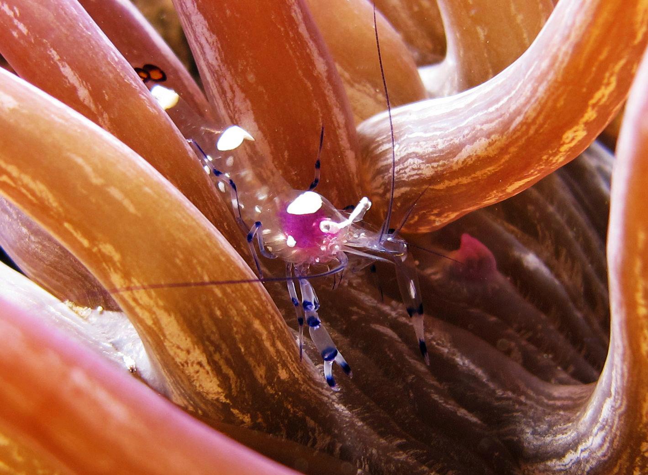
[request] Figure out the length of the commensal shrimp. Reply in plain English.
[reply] around 1.1 in
